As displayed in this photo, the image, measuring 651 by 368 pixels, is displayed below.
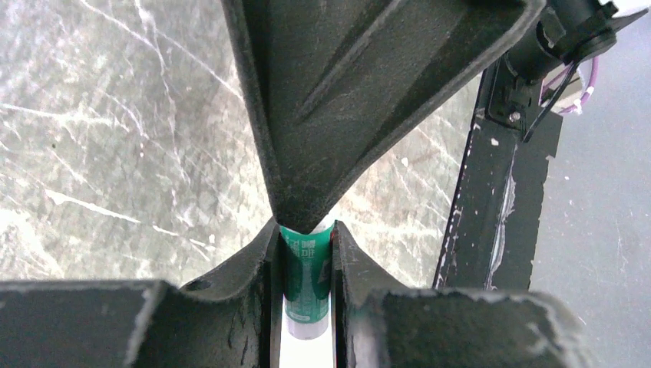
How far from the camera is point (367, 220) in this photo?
390 millimetres

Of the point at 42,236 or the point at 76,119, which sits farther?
the point at 76,119

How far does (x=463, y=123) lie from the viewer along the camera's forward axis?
1.442ft

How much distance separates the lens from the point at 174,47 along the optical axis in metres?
0.396

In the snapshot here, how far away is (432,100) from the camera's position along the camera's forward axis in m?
0.077

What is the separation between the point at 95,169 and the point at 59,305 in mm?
390

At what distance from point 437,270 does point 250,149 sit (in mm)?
262

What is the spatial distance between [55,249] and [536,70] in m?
0.596

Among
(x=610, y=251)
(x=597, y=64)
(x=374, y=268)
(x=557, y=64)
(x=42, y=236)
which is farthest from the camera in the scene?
(x=597, y=64)

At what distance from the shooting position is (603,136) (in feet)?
1.541

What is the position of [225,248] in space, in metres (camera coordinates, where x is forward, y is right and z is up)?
(0.358, -0.107, -0.067)

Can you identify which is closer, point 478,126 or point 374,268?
point 374,268

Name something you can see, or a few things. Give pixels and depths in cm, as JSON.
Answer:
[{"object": "glue stick", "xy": [305, 284], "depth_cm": 10.7}]

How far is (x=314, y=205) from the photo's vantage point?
0.313ft

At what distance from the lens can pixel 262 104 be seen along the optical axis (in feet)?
0.252

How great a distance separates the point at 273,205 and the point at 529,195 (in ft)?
1.430

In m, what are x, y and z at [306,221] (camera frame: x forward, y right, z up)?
(0.098, -0.005, -0.010)

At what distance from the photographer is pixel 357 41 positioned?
0.240ft
